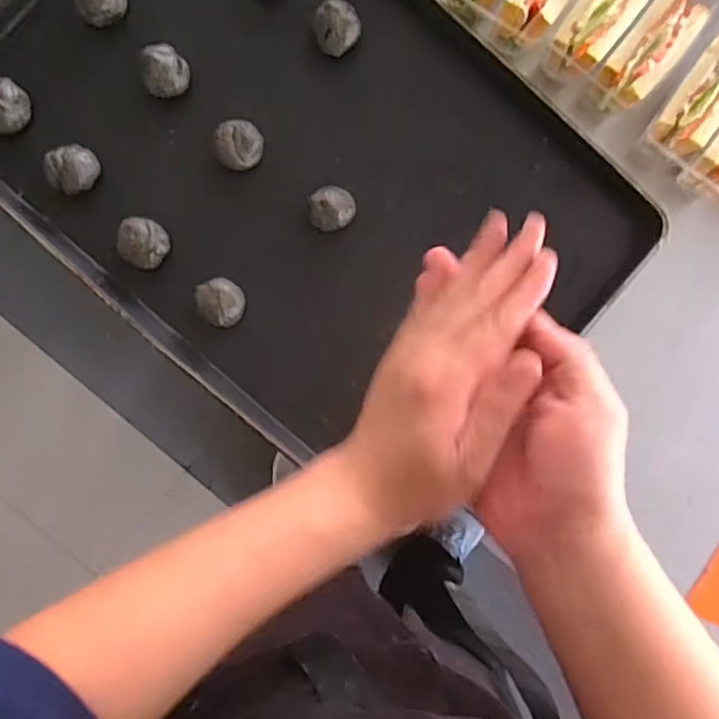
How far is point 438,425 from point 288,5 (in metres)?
0.469

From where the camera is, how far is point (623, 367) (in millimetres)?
630

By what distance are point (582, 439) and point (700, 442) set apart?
0.411 metres

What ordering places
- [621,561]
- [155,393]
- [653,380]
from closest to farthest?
[621,561], [653,380], [155,393]

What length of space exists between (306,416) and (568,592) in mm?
324

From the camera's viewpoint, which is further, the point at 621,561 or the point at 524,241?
the point at 524,241

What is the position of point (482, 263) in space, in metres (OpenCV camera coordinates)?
(0.071, -0.056, 0.372)

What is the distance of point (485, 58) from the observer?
2.005 ft

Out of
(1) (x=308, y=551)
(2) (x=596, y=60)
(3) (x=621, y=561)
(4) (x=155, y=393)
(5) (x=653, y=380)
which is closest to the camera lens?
(3) (x=621, y=561)

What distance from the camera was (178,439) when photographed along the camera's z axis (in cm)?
139.1

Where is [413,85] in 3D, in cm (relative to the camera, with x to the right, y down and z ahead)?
(5.1, -25.9, 61.0)

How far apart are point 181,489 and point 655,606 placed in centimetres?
121.1

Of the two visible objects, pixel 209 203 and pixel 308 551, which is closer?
pixel 308 551

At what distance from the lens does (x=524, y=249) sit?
36.0cm

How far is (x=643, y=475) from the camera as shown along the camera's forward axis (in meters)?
0.648

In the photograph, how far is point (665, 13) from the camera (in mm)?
577

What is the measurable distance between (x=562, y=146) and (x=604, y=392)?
361 millimetres

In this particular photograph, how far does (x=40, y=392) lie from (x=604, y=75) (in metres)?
1.218

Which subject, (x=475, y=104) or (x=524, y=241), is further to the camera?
(x=475, y=104)

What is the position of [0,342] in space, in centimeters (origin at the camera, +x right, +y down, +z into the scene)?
(-76.1, -3.6, 133.5)

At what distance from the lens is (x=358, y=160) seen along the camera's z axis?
0.610 m

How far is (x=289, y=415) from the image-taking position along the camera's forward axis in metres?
0.605

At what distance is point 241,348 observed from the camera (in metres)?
0.607
